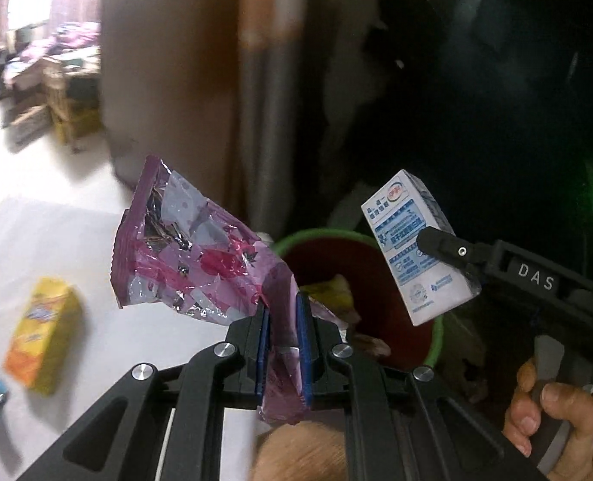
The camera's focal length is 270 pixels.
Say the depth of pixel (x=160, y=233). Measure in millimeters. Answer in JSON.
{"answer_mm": 113}
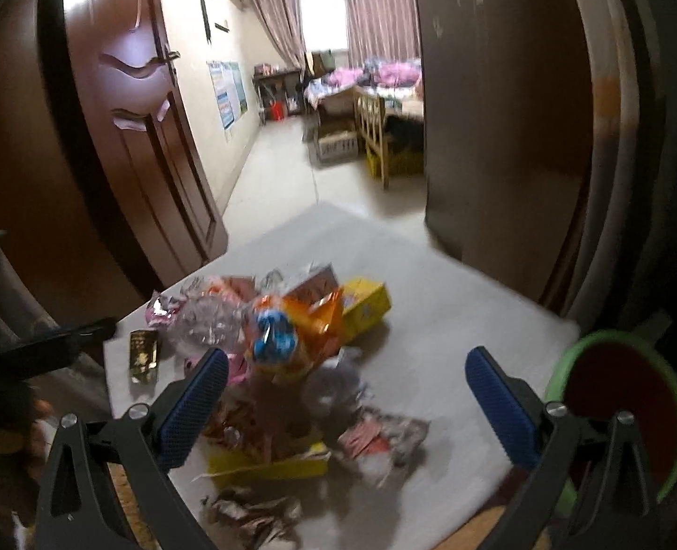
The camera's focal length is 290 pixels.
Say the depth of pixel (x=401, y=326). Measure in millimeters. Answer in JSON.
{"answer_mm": 351}
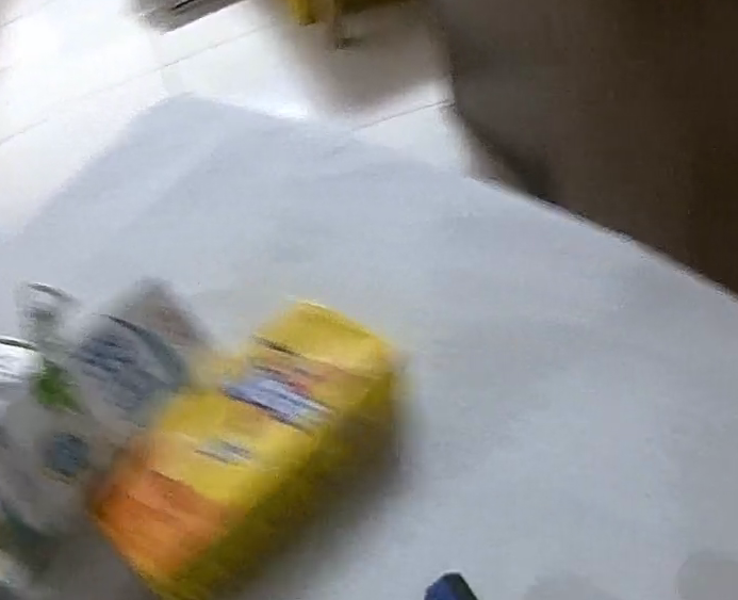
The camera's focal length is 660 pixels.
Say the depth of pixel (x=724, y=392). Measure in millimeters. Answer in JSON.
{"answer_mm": 271}
